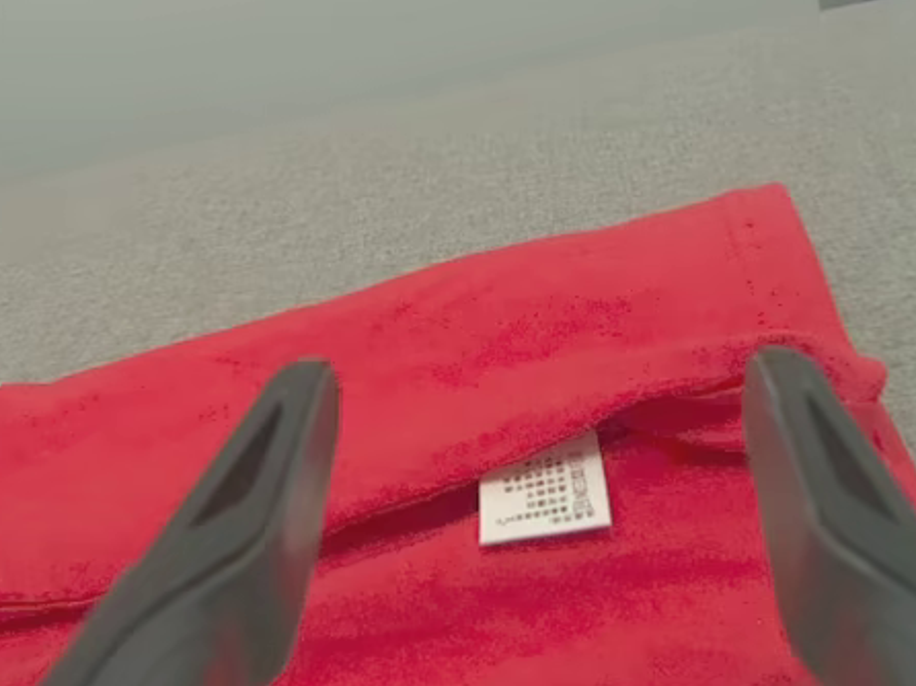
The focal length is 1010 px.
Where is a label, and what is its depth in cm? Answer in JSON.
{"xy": [547, 491], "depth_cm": 19.7}
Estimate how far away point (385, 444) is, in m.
0.216
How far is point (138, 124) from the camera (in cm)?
75.9
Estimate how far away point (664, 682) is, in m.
0.173
